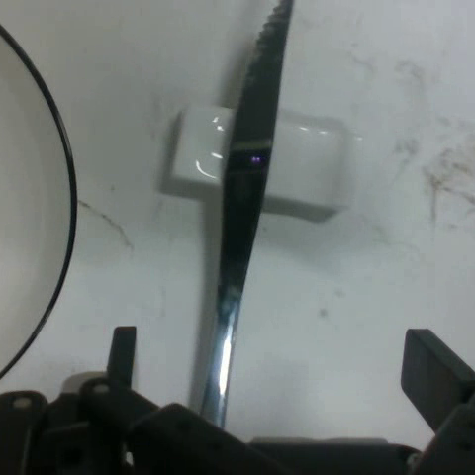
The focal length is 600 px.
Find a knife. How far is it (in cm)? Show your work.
Pixel: (239, 228)
Edge pixels: (223, 208), (260, 214)
Span in the image = √((260 - 223)² + (214 - 208)²) = 37 px
Physical span ≈ 1.5 cm
Distance from the camera = focal length × physical span / span in the image = 600 × 1.5 / 37 = 24.3 cm
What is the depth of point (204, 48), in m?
0.247
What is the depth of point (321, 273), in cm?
25.1
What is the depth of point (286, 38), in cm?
23.4
